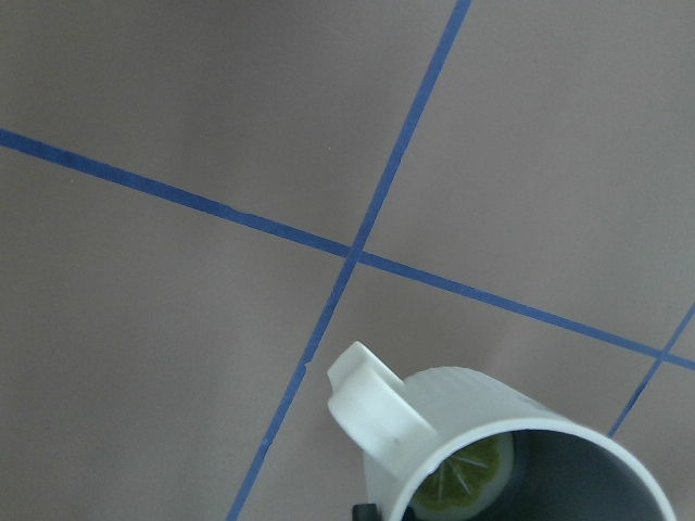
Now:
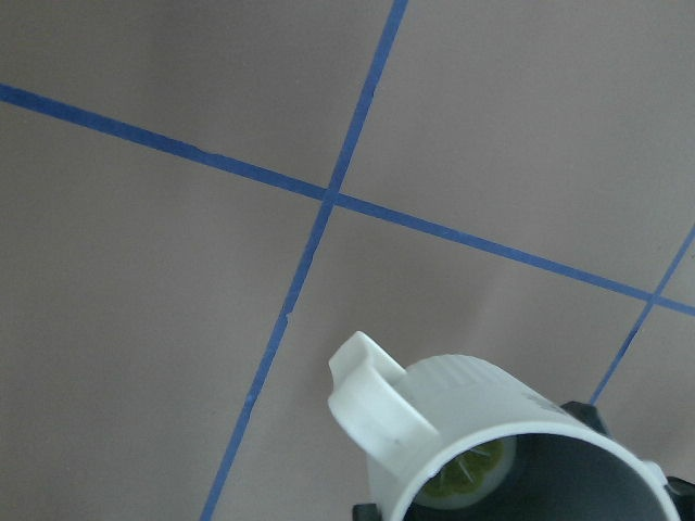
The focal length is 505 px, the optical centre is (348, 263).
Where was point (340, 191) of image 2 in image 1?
[364, 249]
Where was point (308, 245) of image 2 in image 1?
[330, 299]
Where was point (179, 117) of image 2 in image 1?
[216, 179]
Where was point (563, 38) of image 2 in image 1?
[584, 110]
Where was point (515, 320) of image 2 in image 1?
[526, 373]
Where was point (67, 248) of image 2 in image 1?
[102, 298]
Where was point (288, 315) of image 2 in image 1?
[307, 364]
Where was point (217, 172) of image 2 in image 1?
[248, 230]
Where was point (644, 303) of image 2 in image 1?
[653, 359]
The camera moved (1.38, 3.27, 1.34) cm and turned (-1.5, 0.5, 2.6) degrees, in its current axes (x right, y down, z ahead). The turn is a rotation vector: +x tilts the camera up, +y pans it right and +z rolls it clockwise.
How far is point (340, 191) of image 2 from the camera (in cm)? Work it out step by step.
Same point in image 1: (364, 249)
Lens distortion: small
With the camera's turn undone = (364, 249) rotated by (1.5, -0.5, -2.6) degrees = (359, 235)
Shift in y = 235 − 191 = 44 px
Pixels from centre = 235 − 263 = -28 px
Depth = (focal length × move down − pixels from centre × move ahead) / shift = (505 × 3.27 − (-28) × 1.34) / 44 = (1651.35 − (-37.52)) / 44 = 1688.87 / 44 = 38.4 cm
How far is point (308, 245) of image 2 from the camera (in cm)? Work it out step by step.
Same point in image 1: (330, 299)
Lens distortion: small
With the camera's turn undone = (330, 299) rotated by (1.5, -0.5, -2.6) degrees = (327, 287)
Shift in y = 287 − 245 = 42 px
Pixels from centre = 287 − 263 = 24 px
Depth = (focal length × move down − pixels from centre × move ahead) / shift = (505 × 3.27 − 24 × 1.34) / 42 = (1651.35 − 32.16) / 42 = 1619.19 / 42 = 38.6 cm
